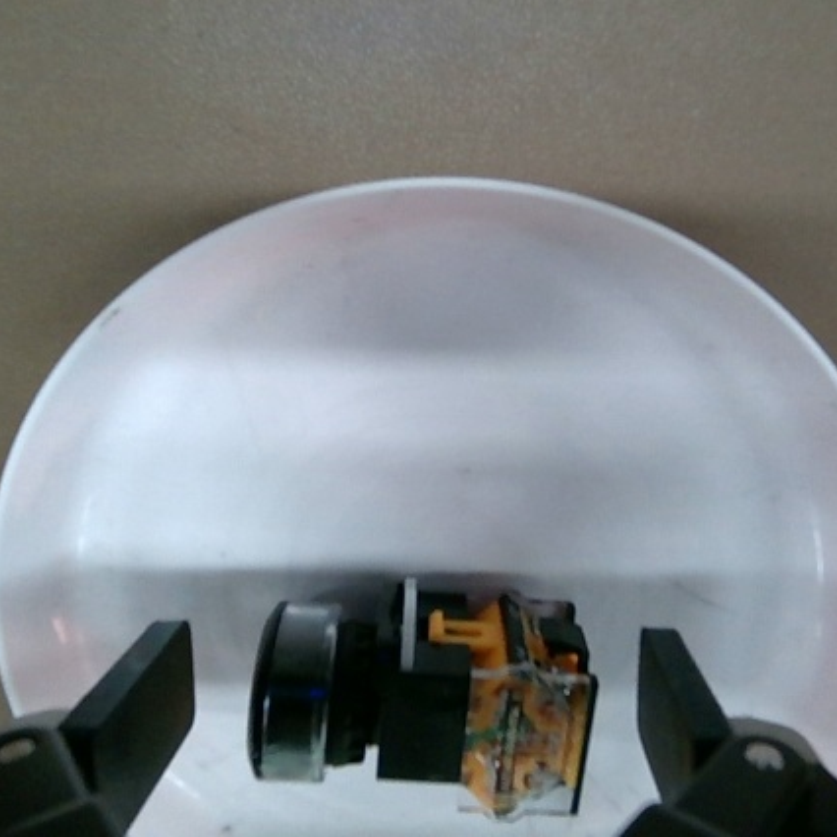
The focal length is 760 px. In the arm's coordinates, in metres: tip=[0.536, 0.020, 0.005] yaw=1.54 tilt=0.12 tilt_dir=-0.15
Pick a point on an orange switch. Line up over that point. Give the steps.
Orange switch: pixel (431, 708)
Going straight down, the gripper lands at: (422, 645)
Gap right in the image ≈ 0.003 m
Gap up in the image ≈ -0.002 m
Image right, in the arm's axes = (cos(yaw), sin(yaw)) = (cos(1.54), sin(1.54)) = (0.031, 1.000)
Image up, in the arm's axes = (-sin(yaw), cos(yaw)) = (-1.000, 0.031)
Move = gap right * image right + gap up * image up = 0.003 * (0.031, 1.000) + (-0.002) * (-1.000, 0.031) = (0.002, 0.003) m
New position = tip + move = (0.536, 0.020) + (0.002, 0.003) = (0.538, 0.023) m
Length of the move = sqrt(0.002^2 + 0.003^2) = 0.004 m
Already lined up (within 0.02 m)? 0.004 < 0.02, so yes
